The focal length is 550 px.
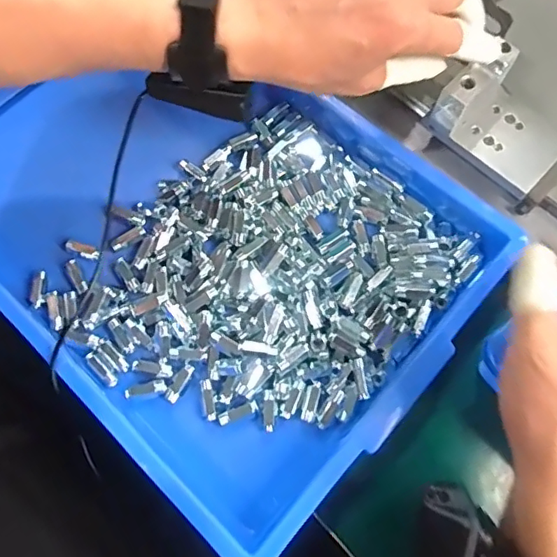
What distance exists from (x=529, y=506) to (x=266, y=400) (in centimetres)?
17.2

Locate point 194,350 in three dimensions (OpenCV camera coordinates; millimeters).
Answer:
(-60, 50, 398)

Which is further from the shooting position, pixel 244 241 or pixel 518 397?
pixel 244 241

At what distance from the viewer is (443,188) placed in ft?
1.333

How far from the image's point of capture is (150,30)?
0.298 m

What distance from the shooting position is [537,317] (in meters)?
0.283

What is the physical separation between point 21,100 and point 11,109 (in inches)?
0.46

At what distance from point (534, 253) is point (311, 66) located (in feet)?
0.532

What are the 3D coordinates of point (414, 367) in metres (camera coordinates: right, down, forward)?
(0.089, 0.057, 0.367)

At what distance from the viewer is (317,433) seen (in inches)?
15.21

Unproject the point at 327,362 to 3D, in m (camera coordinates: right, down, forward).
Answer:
(0.035, 0.059, 0.396)

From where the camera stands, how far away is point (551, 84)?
0.454m

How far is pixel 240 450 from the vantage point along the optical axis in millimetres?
384

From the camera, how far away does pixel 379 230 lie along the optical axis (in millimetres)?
428

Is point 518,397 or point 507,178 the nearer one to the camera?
point 518,397

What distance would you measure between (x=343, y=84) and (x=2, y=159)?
305mm

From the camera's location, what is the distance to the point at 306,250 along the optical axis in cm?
41.6

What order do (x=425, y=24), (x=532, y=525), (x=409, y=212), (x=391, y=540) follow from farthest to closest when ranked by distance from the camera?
(x=409, y=212) → (x=391, y=540) → (x=425, y=24) → (x=532, y=525)

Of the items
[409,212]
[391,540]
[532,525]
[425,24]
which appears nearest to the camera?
[532,525]

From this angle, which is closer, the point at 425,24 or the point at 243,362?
the point at 425,24

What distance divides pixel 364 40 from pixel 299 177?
14.9 cm

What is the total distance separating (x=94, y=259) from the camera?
16.62 inches

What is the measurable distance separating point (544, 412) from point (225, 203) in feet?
0.839
